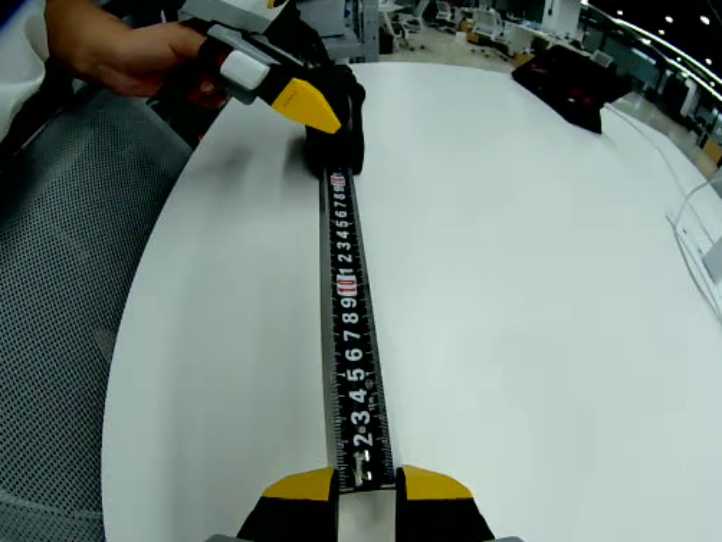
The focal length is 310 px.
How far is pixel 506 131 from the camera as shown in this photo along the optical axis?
0.962 ft

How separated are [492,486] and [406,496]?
0.226 ft

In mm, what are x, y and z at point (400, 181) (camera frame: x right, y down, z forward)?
(30, -71, 231)

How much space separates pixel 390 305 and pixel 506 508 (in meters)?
0.126

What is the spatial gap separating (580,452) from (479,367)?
80 millimetres

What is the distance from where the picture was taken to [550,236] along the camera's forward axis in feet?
0.651

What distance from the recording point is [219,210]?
22.4 centimetres

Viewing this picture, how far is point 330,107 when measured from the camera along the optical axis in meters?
0.210

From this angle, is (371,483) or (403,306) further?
(403,306)

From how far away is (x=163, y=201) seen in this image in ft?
0.925

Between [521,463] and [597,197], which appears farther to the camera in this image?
[597,197]

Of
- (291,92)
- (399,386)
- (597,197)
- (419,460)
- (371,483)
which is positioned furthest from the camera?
(597,197)

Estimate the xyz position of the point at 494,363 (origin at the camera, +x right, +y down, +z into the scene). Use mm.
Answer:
(71, 47, 145)

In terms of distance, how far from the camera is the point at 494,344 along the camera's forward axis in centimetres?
15.1

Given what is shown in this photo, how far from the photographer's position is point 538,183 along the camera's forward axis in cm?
23.7

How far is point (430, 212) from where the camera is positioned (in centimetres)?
21.1

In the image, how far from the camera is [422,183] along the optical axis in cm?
23.0

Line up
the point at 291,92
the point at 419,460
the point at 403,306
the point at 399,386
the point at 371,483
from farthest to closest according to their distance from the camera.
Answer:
the point at 291,92 → the point at 403,306 → the point at 399,386 → the point at 419,460 → the point at 371,483

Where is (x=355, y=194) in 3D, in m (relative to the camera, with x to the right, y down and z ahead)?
(-0.004, -0.055, 0.215)

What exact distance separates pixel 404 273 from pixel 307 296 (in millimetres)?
59

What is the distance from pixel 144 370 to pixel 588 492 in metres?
0.273

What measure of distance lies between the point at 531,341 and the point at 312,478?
0.137 m

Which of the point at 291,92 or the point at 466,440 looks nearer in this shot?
the point at 466,440
